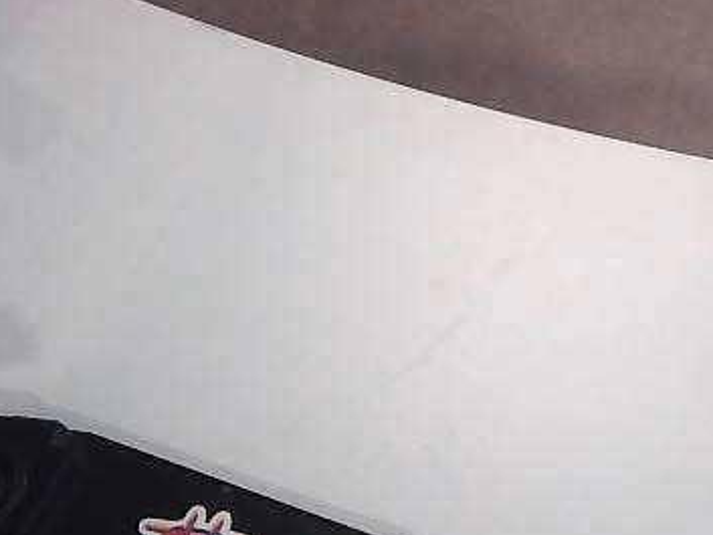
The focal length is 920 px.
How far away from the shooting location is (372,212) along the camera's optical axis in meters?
0.394

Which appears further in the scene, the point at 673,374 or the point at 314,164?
the point at 314,164

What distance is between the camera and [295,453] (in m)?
0.349

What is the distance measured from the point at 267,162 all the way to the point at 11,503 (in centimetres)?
17.5

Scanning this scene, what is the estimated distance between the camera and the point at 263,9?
1.375m

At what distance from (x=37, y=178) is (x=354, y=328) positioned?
0.516 ft

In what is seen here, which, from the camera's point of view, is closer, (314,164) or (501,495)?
(501,495)

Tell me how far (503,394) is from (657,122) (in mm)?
940

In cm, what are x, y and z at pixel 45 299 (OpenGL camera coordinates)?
(-12.7, -1.4, -39.1)

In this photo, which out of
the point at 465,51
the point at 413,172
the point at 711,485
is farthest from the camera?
the point at 465,51

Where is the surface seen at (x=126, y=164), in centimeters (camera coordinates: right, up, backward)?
(-9.9, 4.4, -41.6)

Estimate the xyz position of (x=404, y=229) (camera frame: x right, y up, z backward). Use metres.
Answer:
(0.020, 0.016, -0.388)

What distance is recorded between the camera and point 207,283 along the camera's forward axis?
387 mm

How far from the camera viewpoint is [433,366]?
359 millimetres

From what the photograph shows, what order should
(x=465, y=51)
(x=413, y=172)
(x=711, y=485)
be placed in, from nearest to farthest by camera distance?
(x=711, y=485) < (x=413, y=172) < (x=465, y=51)

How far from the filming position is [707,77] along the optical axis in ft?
3.989

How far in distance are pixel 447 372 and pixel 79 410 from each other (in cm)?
14.4

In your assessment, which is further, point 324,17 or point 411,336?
point 324,17

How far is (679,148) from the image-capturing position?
1.170 meters

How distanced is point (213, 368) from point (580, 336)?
0.481ft

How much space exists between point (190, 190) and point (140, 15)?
0.324 feet

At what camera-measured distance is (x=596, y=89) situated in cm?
123.0

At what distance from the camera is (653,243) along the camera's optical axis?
37.2 cm
